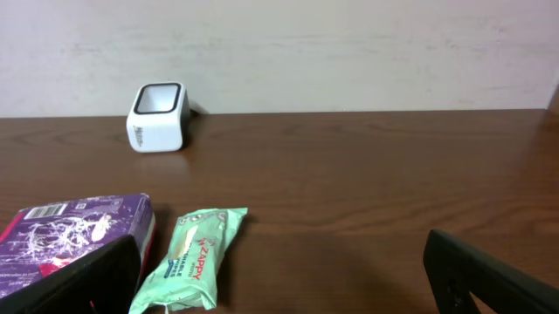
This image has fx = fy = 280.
Which way is the pale teal soft pouch seen at (179, 287) from the hand, and how far along each of the hand's axes? Answer: 7.8 centimeters left, then 11.7 centimeters down, then 8.7 centimeters forward
In this image, is the purple foil snack packet seen at (57, 231) less than 13 centimeters from the tips of the fingers? Answer: No
If the gripper moves 20 centimeters in the direction it points, is it still short of the white rounded barcode scanner seen at (158, 134), or not? Answer: Yes
Which way should I jog the tool to line it up with the white rounded barcode scanner seen at (158, 134), left or right? Answer: Left
